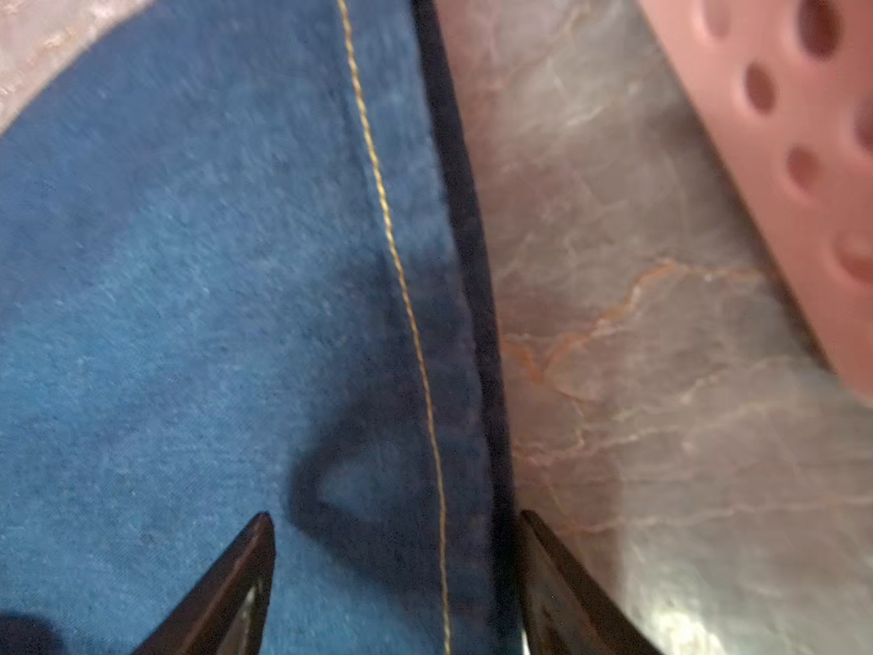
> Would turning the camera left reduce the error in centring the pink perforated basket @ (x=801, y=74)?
No.
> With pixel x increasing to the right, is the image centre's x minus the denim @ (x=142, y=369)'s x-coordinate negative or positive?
Positive.
